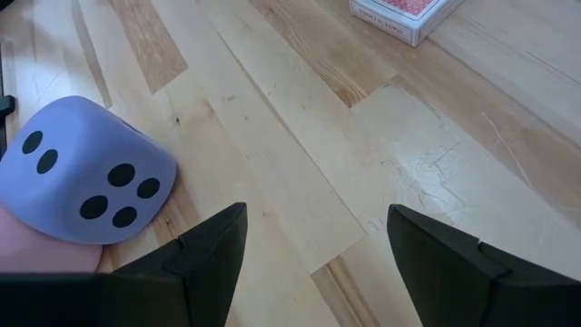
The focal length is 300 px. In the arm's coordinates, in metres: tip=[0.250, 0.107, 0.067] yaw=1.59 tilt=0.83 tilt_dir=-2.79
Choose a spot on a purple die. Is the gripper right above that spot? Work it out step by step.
Purple die: at (86, 183)
Spot straight below the gripper: (353, 245)
Offset right in the image: about -0.147 m
Offset up in the image: about 0.034 m
Image right, in the arm's axes = (cos(yaw), sin(yaw)) = (cos(1.59), sin(1.59)) = (-0.019, 1.000)
Image up, in the arm's axes = (-sin(yaw), cos(yaw)) = (-1.000, -0.019)
Move = offset right * image right + offset up * image up = -0.147 * (-0.019, 1.000) + 0.034 * (-1.000, -0.019) = (-0.031, -0.148) m
New position = tip + move = (0.250, 0.107) + (-0.031, -0.148) = (0.219, -0.041) m
Length of the move = sqrt((-0.031)^2 + (-0.148)^2) = 0.151 m
Lined up (within 0.02 m)? 0.151 >= 0.02, so no
